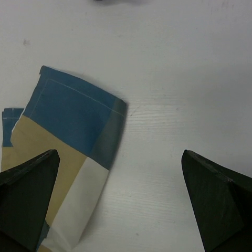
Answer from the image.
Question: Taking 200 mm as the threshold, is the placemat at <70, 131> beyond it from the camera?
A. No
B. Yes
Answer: B. Yes

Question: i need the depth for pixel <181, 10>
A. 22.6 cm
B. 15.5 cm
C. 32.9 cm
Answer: C. 32.9 cm

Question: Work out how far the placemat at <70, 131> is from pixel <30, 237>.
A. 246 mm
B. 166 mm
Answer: A. 246 mm

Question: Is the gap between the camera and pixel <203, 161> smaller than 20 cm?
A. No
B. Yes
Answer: B. Yes

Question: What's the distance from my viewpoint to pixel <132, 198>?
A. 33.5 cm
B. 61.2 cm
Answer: A. 33.5 cm

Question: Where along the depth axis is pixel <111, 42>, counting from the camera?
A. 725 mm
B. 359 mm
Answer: B. 359 mm

